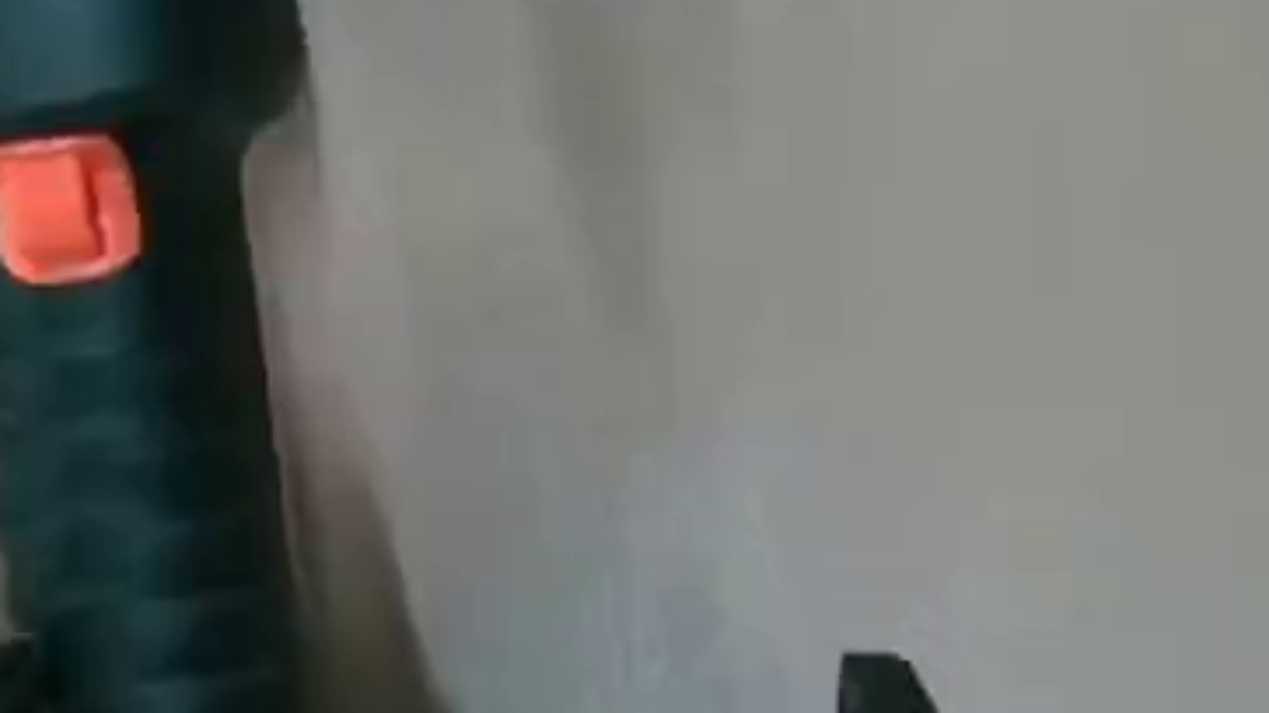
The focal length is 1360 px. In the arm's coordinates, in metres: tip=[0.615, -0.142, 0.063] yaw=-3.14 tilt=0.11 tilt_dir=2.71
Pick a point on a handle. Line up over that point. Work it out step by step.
Handle: at (82, 57)
Spot straight below the gripper: (436, 486)
Gap right in the image ≈ -0.039 m
Gap up in the image ≈ 0.070 m
Image right, in the arm's axes = (cos(yaw), sin(yaw)) = (cos(-3.14), sin(-3.14)) = (-1.000, -0.002)
Image up, in the arm's axes = (-sin(yaw), cos(yaw)) = (0.002, -1.000)
Move = gap right × image right + gap up × image up = -0.039 × (-1.000, -0.002) + 0.070 × (0.002, -1.000) = (0.039, -0.070) m
Target = tip + move = (0.615, -0.142) + (0.039, -0.070) = (0.654, -0.212) m
Distance to move = √(0.039² + (-0.070)²) = 0.080 m
Lined up before the move (within 0.02 m)? 0.080 ≥ 0.02, so no
